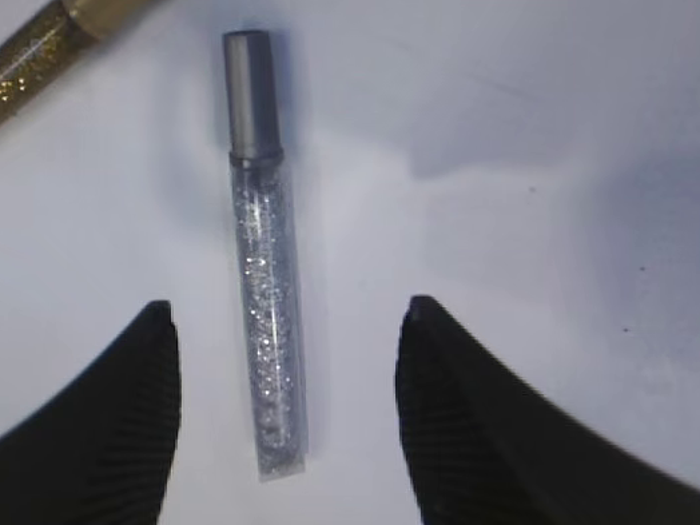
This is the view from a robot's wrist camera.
How far is the silver glue tube from where the picture was taken in cm? No need to be exact. Use a full sentence.
The silver glue tube lies at roughly 17 cm from the camera.
